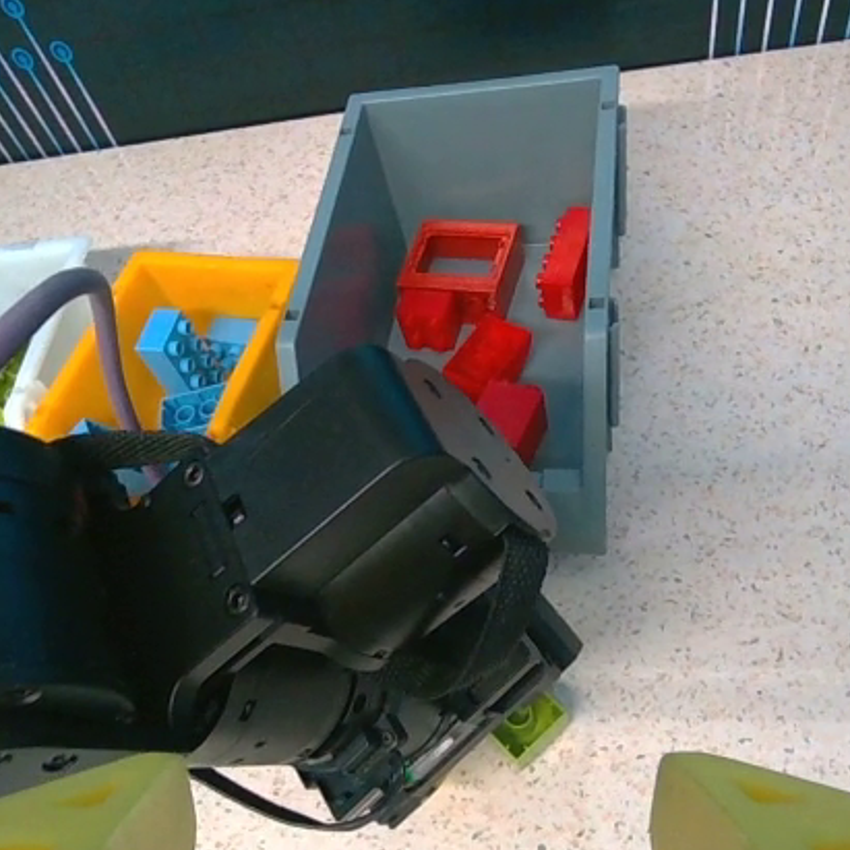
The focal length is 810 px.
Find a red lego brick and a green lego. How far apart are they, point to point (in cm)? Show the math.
Red lego brick: at (559, 282), depth: about 46.9 cm
Green lego: at (532, 726), depth: about 35.9 cm
Gap across the image: about 22.8 cm
Depth gap = 46.9 - 35.9 = 11.0 cm
Total distance = sqrt(gap across the image^2 + depth gap^2) = sqrt(22.8^2 + 11.0^2) = 25.3 cm
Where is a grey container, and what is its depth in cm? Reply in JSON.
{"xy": [518, 147], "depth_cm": 47.1}
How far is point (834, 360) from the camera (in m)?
0.44
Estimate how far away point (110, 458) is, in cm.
20.3
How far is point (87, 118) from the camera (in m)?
0.70
